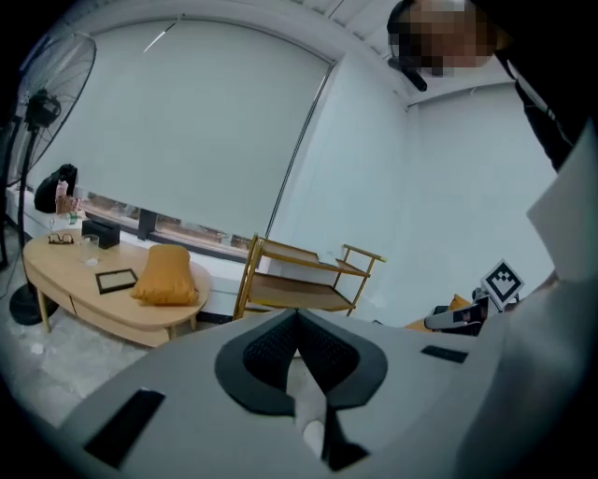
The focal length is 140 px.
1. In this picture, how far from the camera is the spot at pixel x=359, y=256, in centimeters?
~115.4 cm
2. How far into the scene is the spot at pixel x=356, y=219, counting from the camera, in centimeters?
~105.1 cm
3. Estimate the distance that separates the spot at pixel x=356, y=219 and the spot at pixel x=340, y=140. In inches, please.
~23.6 in
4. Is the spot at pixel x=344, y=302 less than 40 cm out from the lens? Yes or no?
no
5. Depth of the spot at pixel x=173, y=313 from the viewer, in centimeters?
~30.8 cm
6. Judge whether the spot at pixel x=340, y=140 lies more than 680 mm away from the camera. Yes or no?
yes
